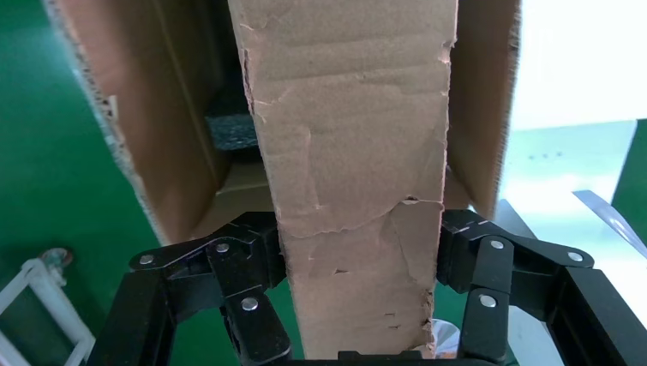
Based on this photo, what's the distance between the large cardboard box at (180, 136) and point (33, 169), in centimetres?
Roughly 123.0 cm in a straight line.
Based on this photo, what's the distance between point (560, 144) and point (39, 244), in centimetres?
Roughly 180.5 cm in a straight line.
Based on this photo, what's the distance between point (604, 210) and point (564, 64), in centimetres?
Roughly 59.7 cm in a straight line.
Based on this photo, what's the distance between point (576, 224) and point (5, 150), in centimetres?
Roughly 171.2 cm in a straight line.
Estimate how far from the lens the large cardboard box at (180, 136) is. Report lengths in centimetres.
Close to 39.0 cm.
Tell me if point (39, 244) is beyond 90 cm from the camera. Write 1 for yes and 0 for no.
1
